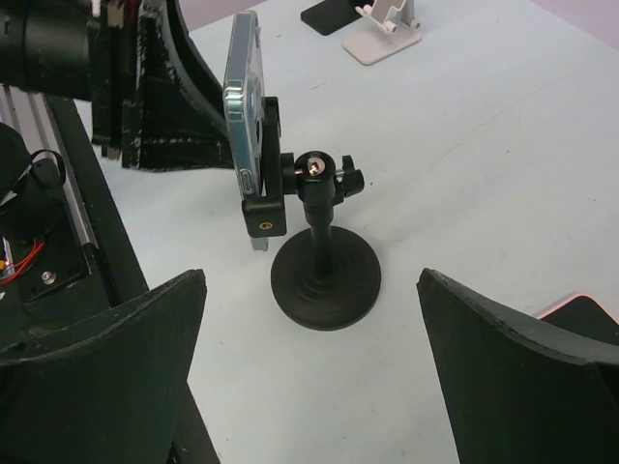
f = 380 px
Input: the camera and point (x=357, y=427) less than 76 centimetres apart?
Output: yes
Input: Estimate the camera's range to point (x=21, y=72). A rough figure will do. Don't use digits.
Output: twenty centimetres
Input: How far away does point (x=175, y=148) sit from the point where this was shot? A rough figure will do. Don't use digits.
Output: twenty-four centimetres
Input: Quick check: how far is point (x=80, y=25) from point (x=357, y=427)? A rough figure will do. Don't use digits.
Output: thirty-four centimetres
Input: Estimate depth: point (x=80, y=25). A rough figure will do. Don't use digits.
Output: nineteen centimetres
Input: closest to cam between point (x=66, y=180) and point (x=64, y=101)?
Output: point (x=66, y=180)
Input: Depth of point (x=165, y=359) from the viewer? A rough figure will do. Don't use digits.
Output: eleven centimetres
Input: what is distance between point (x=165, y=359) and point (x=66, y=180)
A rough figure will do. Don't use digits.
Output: forty-eight centimetres
